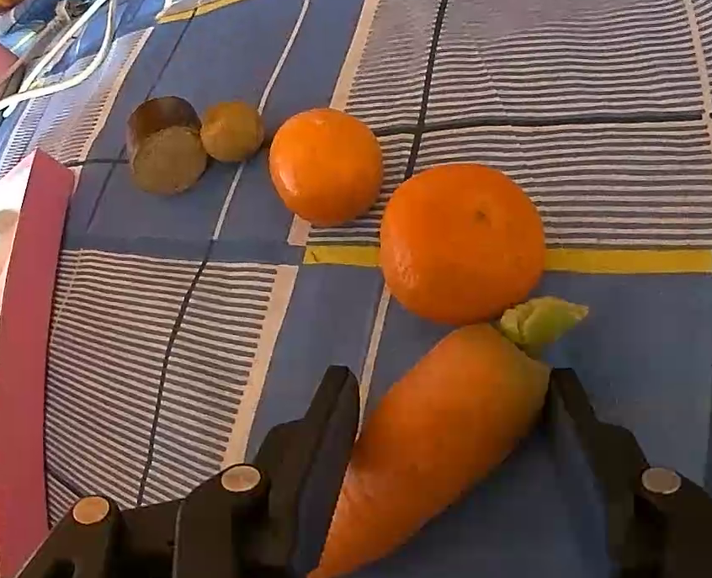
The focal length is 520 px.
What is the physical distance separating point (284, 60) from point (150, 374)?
145mm

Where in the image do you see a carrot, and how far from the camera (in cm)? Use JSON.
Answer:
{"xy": [436, 439], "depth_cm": 10.5}

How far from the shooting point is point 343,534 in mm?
112

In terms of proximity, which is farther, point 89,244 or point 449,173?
point 89,244

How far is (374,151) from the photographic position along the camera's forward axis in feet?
0.499

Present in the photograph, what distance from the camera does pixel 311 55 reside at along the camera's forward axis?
0.686 ft

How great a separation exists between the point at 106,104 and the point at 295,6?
5.49 inches

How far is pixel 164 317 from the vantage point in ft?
0.620

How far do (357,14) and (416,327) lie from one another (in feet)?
0.479

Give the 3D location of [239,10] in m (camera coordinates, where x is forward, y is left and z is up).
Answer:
(0.253, 0.071, 0.151)

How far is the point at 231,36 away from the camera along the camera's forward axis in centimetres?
24.6

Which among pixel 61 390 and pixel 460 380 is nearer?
pixel 460 380

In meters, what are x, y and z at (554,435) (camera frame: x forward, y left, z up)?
(0.102, -0.041, -0.032)

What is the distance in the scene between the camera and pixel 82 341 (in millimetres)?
211

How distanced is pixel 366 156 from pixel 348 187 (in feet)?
0.035

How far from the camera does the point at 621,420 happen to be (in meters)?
0.108

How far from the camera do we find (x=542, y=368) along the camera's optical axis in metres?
0.108

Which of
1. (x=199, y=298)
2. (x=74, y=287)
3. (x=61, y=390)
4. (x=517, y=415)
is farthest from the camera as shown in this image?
(x=74, y=287)

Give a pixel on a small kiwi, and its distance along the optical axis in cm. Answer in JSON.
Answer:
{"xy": [231, 129], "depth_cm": 18.8}
